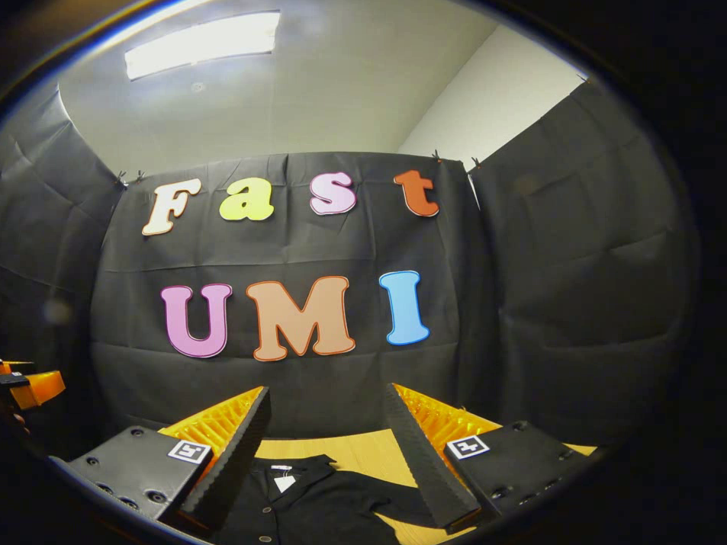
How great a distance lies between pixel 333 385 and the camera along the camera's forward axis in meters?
0.738

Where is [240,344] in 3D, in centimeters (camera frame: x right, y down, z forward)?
(-40.0, 26.5, 72.6)

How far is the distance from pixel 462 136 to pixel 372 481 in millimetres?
2013

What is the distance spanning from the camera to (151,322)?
2.139ft

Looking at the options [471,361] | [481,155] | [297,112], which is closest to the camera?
[471,361]

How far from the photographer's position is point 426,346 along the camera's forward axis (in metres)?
0.847

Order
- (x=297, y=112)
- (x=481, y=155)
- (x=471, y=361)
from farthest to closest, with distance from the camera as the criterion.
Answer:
(x=297, y=112), (x=481, y=155), (x=471, y=361)

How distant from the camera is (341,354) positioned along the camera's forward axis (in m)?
0.782

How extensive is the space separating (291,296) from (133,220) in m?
0.819

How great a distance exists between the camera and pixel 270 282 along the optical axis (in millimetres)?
818

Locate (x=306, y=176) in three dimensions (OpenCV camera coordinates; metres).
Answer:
(-0.235, -0.493, 1.030)

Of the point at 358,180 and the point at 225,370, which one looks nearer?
the point at 225,370

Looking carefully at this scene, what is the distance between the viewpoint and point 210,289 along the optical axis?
2.492 feet

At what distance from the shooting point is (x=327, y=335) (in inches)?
31.21

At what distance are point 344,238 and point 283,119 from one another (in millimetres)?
1607

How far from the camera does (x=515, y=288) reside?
38.69 inches

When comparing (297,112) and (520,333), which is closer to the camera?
(520,333)

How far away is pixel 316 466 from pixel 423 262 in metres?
0.861

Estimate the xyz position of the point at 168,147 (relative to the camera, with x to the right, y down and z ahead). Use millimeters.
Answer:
(-1686, -1414, 1522)

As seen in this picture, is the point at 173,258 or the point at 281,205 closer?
the point at 173,258

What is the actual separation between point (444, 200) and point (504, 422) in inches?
47.40

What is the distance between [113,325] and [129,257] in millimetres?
323

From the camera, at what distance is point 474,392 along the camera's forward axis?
827 mm
